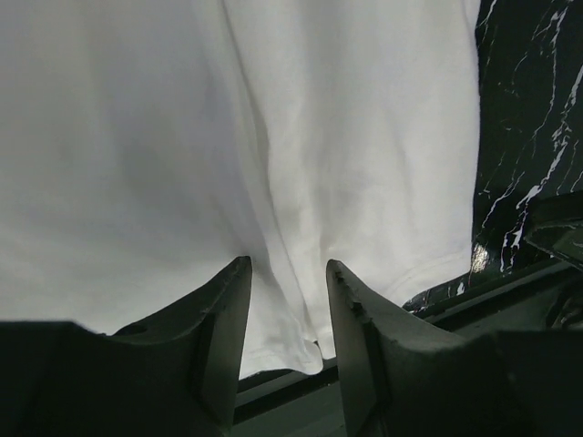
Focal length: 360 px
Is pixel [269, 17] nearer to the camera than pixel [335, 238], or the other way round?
pixel [269, 17]
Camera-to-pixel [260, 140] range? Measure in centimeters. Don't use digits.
fourteen centimetres
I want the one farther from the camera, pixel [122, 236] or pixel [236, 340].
pixel [122, 236]
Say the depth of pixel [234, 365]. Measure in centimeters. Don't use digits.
eleven centimetres
